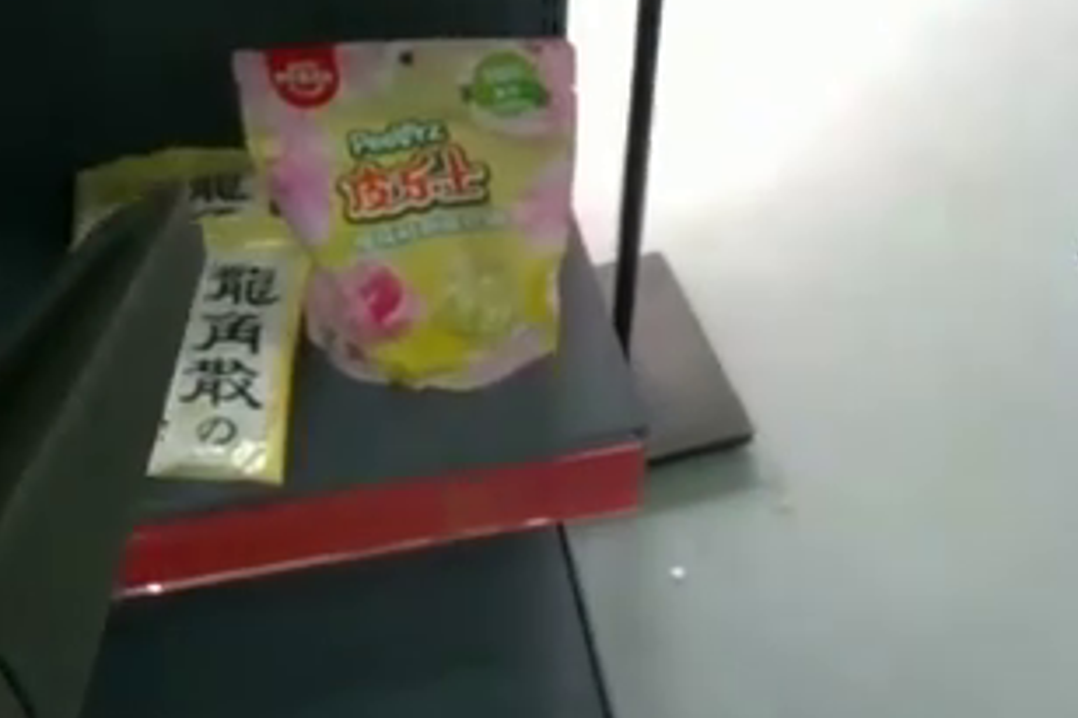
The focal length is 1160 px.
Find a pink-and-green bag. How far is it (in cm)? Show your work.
Pixel: (407, 194)
Opposite edges: (278, 215), (568, 215)
Span in the image = 568 - 278 = 290 px
Physical span ≈ 15.6 cm
Depth = focal length · physical span / span in the image = 1160 · 15.6 / 290 = 62.4 cm
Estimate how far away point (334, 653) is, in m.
1.01
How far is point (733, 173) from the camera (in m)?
1.57
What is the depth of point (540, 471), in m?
0.66
